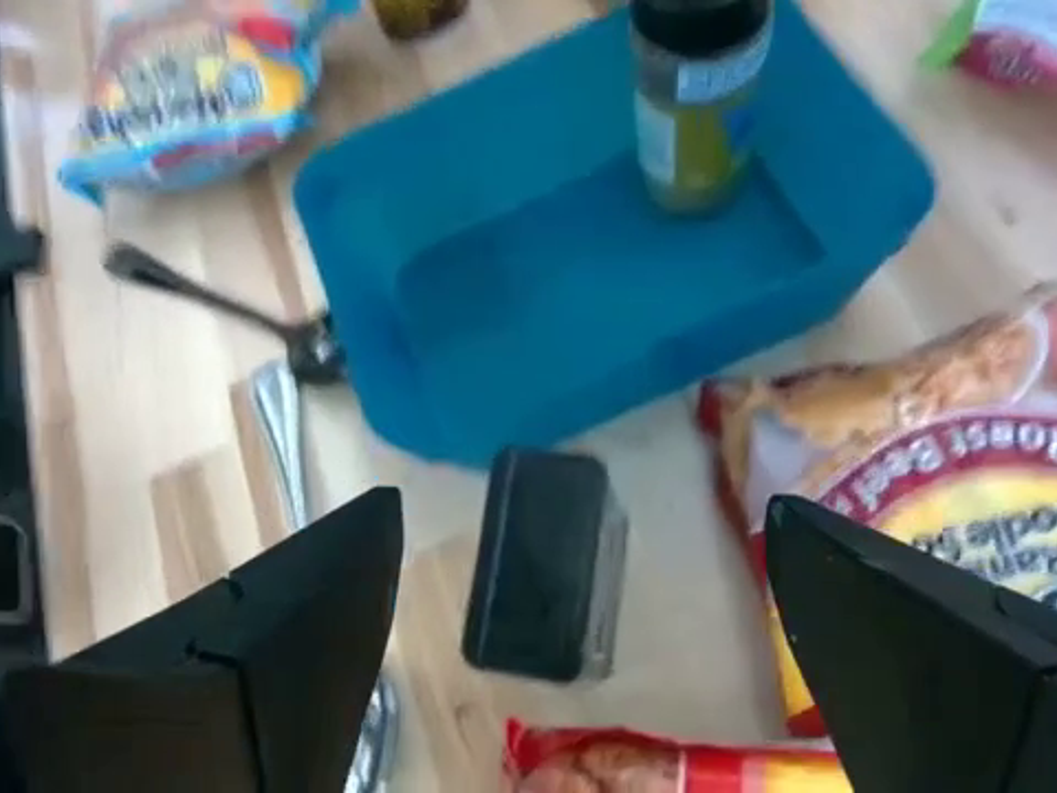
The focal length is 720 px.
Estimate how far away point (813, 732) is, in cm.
20.5
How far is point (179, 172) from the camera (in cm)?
32.2
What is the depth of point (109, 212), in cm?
36.0
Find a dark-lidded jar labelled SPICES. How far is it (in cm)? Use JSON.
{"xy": [699, 36], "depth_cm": 21.3}
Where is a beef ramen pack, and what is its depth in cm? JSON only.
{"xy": [987, 443], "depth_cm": 20.0}
